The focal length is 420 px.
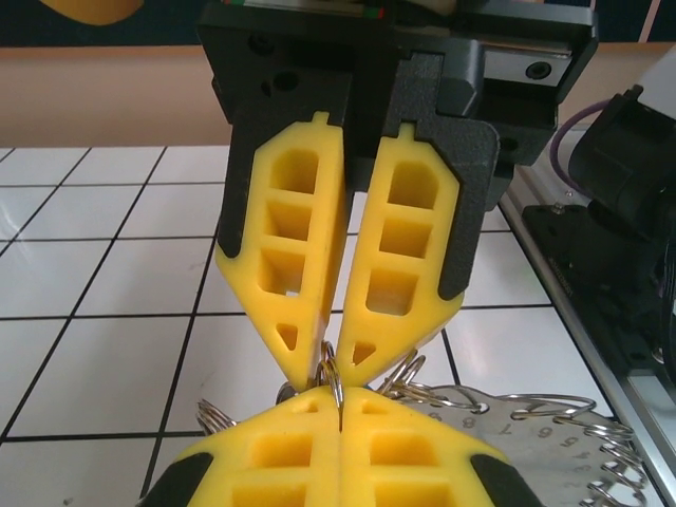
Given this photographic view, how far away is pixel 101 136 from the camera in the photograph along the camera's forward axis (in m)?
0.60

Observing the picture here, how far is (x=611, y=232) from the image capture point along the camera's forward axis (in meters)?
0.32

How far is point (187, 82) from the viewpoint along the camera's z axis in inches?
22.05

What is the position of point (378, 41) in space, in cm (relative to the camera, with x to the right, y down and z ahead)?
(1.0, -5.0, 9.8)

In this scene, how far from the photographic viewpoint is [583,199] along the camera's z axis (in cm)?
46.4

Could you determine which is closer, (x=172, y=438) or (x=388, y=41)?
(x=388, y=41)

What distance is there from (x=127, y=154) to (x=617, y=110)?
0.53 metres

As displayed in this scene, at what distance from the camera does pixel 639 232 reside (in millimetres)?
297

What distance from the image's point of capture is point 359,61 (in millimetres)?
101

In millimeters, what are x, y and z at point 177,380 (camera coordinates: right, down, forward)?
(-112, 89, 296)

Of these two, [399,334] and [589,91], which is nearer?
[399,334]

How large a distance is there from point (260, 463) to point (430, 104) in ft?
0.27

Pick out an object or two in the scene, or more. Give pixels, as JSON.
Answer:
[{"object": "keyring", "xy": [543, 413]}, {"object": "small silvery split ring", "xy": [335, 379]}]

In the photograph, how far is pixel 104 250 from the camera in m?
0.40

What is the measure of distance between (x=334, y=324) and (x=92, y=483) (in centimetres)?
18.7

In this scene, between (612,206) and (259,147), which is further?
(612,206)

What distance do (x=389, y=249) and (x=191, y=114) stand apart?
565 mm

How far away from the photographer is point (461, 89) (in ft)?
0.31
